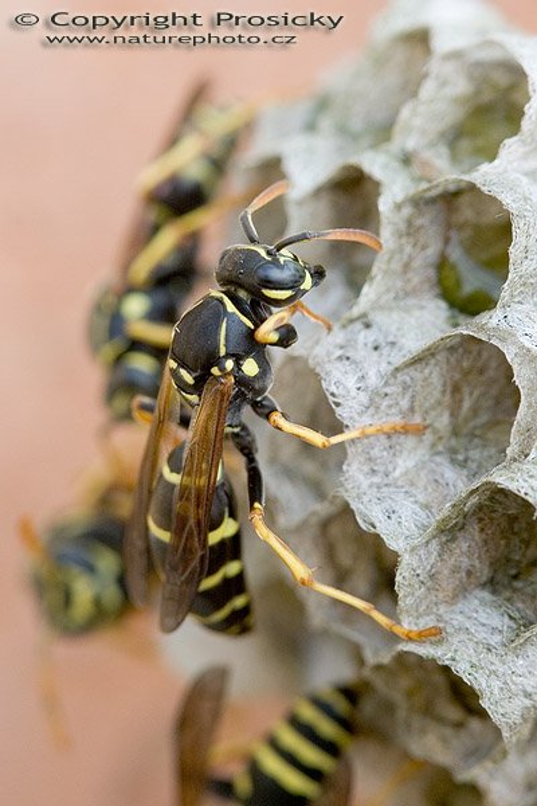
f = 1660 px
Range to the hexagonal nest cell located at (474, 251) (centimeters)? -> 6.5cm
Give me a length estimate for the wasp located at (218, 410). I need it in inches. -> 0.7in
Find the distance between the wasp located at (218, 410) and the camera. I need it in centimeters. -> 6.4cm
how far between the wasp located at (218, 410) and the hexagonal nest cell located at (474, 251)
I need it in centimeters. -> 1.2cm
